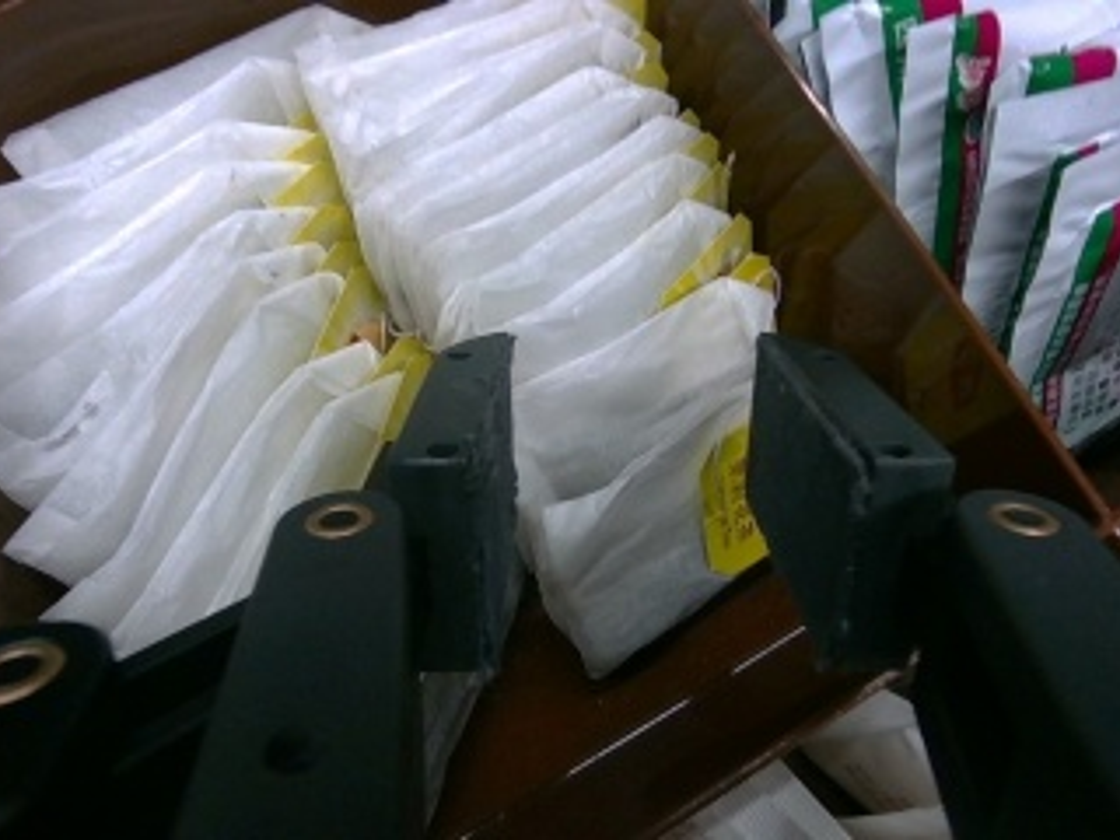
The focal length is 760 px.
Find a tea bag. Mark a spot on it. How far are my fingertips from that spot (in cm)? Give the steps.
Where the fingertips would meet: pixel (650, 463), depth ≈ 11.2 cm
Tea bag: pixel (120, 502), depth ≈ 9.7 cm
Forward = object depth - fingertip depth = 9.7 - 11.2 = -1.5 cm
Right of the fingertips ≈ -6.9 cm
Down from the fingertips ≈ 0.4 cm
Straight-line distance = √(forward² + right² + down²) = √((-1.5)² + (-6.9)² + 0.4²) = 7.1 cm
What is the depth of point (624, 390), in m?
0.113
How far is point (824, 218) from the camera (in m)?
0.119
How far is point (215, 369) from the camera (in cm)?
10.3
